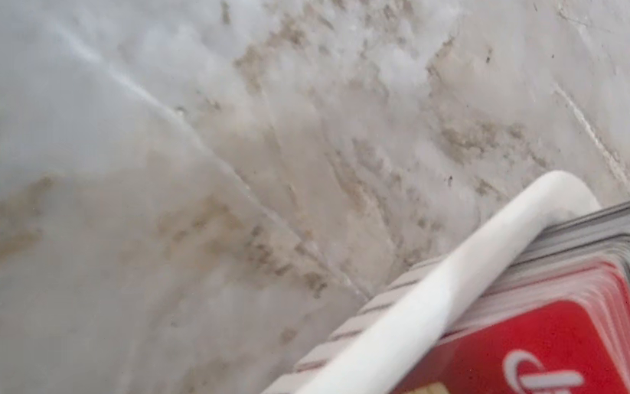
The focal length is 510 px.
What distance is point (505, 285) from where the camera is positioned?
7.4 centimetres

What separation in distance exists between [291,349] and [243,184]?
1.21 inches

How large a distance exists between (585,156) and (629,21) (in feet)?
0.294

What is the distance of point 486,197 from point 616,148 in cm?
9.9

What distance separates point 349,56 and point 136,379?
8.0 centimetres

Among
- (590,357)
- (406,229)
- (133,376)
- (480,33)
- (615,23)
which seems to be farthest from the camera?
(615,23)

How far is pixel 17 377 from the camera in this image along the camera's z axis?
0.241ft

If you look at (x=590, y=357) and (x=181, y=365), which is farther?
(x=181, y=365)

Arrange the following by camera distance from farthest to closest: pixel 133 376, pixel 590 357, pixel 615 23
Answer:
1. pixel 615 23
2. pixel 133 376
3. pixel 590 357

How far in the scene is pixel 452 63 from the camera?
150 mm

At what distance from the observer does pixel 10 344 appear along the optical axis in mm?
74

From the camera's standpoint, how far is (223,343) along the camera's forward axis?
0.299ft

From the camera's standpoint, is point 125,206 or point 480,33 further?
point 480,33

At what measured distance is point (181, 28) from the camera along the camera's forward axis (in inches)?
4.03

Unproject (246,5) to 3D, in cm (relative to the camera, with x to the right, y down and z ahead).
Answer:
(-1.2, -3.4, 11.2)

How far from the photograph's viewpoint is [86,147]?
88mm

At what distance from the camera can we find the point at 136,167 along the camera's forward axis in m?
0.091

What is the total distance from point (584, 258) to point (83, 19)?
0.085 meters

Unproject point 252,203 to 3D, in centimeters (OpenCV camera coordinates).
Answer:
(-1.1, 0.2, 10.2)

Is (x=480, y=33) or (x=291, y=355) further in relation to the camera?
(x=480, y=33)

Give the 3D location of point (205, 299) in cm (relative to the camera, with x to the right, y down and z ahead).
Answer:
(-1.9, 1.7, 9.1)

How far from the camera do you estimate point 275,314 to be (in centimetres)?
9.8

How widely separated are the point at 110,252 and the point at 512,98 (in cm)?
13.0
